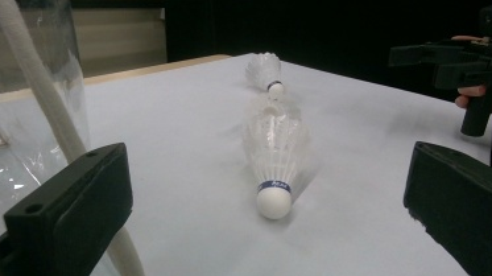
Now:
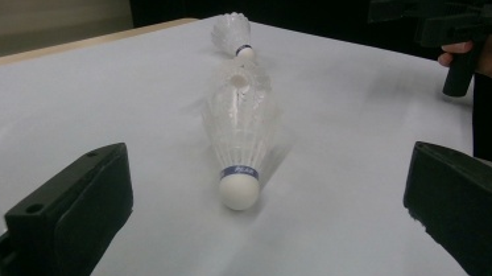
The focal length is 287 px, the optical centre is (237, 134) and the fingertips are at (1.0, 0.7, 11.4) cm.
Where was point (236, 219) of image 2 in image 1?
[271, 227]
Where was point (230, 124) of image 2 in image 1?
[267, 146]
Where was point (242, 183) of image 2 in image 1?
[277, 196]
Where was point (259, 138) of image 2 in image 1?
[292, 158]
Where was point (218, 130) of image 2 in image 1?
[257, 150]
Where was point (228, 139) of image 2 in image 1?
[266, 158]
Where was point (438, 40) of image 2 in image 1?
[451, 83]
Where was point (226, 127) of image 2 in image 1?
[264, 148]
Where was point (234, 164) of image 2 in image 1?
[270, 179]
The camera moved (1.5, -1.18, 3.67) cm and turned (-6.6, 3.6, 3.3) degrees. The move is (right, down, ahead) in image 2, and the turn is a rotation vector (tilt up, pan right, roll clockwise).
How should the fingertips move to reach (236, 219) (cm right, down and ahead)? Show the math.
Same point in image 1: (271, 227)
Lens distortion: small
Corrected for the turn = (271, 227) rotated by (6.6, -3.6, -3.3) degrees = (256, 190)
Disparity in y = 190 - 219 = -29 px
Pixels from centre = 190 - 134 = 56 px
Depth = (focal length * move down - pixels from centre * move ahead) / disparity = (287 * (-1.18) - 56 * 3.67) / (-29) = (-338.66 - 205.52) / (-29) = -544.18 / (-29) = 18.8 cm
Right of the camera = (x - centre x) * depth / focal length = (236 - 237) * 18.8 / 287 = -0.1 cm
Down from the camera = (y - centre y) * depth / focal length = (219 - 134) * 18.8 / 287 = 5.6 cm
Offset = (right, down, depth) - fingertips = (-0.1, 5.6, 18.8) - (1.0, 0.7, 11.4) = (-1.1, 4.9, 7.4) cm
Between the fingers? no
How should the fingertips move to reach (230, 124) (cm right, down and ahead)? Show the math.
Same point in image 1: (267, 146)
Lens distortion: small
Corrected for the turn = (267, 146) rotated by (6.6, -3.6, -3.3) degrees = (249, 112)
Disparity in x = 249 - 230 = 19 px
Pixels from centre = 249 - 237 = 12 px
Depth = (focal length * move right - pixels from centre * move ahead) / disparity = (287 * 1.5 - 12 * 3.67) / 19 = (430.5 - 44.04) / 19 = 386.46 / 19 = 20.3 cm
Right of the camera = (x - centre x) * depth / focal length = (230 - 237) * 20.3 / 287 = -0.5 cm
Down from the camera = (y - centre y) * depth / focal length = (124 - 134) * 20.3 / 287 = -0.7 cm
Offset = (right, down, depth) - fingertips = (-0.5, -0.7, 20.3) - (1.0, 0.7, 11.4) = (-1.5, -1.4, 8.9) cm
Between the fingers? no
